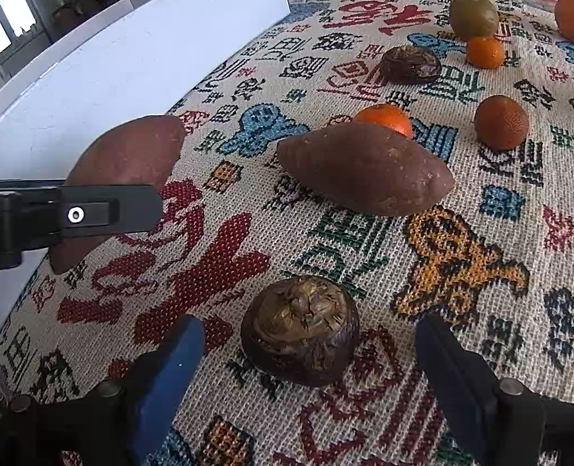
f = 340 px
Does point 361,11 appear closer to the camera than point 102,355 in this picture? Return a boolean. false
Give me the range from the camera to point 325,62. about 26.0 centimeters
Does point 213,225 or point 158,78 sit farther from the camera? point 158,78
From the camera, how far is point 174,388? about 8.6 centimeters
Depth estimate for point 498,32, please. about 24.8 centimeters
